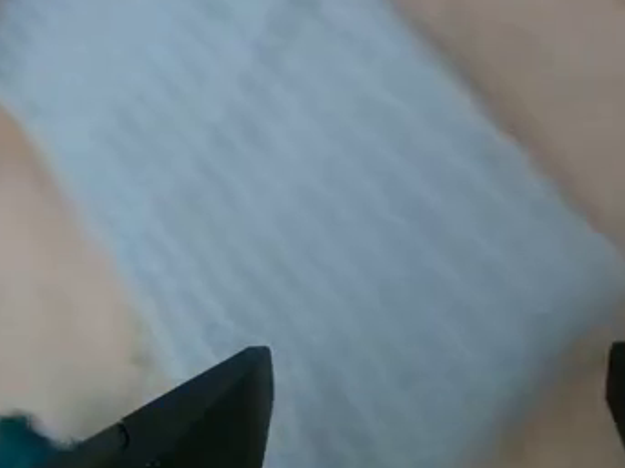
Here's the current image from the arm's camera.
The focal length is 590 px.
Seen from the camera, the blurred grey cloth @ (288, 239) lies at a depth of 14 cm.
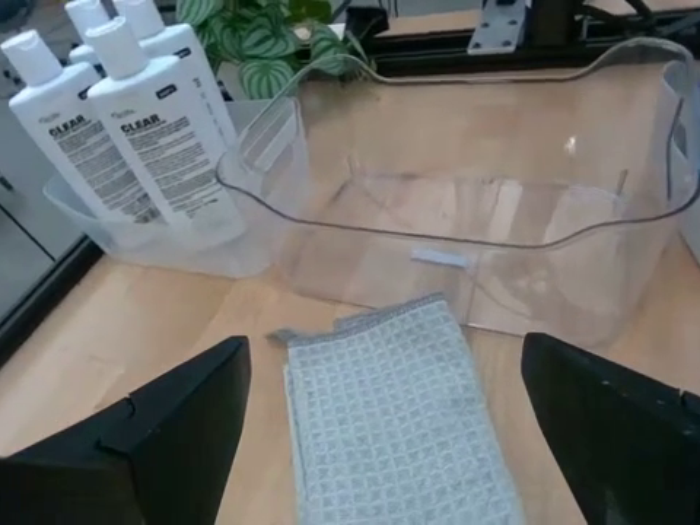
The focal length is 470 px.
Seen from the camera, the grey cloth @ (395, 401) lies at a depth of 25 cm.
